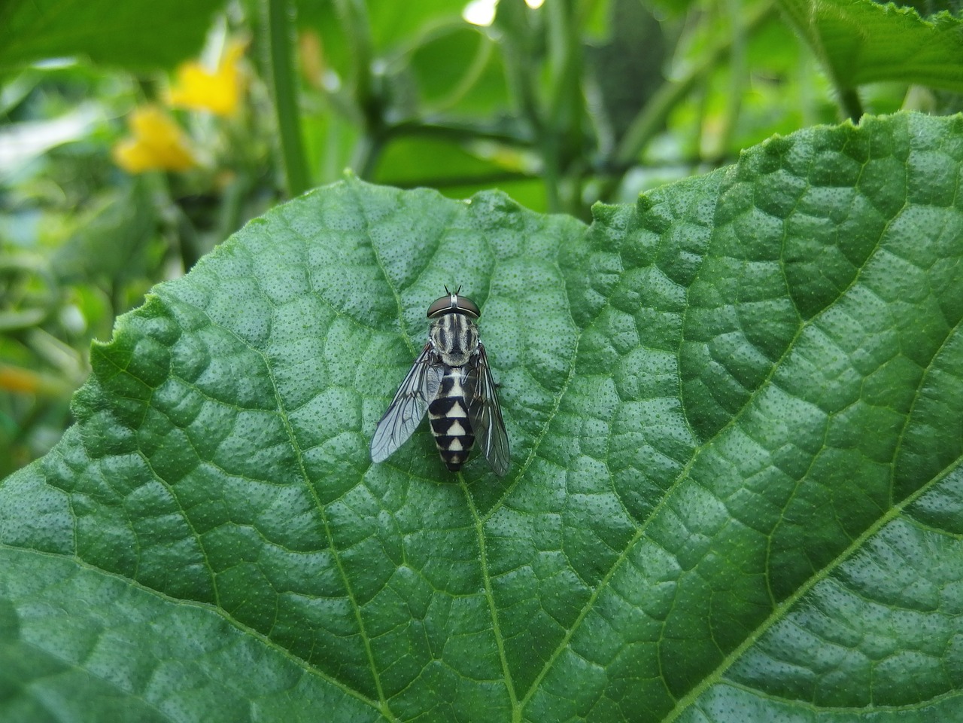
Depth to the fly at (448, 392), please. (Unit: cm) No need to be exact. Format: JSON
=> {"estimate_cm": 15}
Give me a length estimate for the fly at (448, 392). (Unit: cm) No need to be exact. Format: JSON
=> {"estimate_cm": 2}
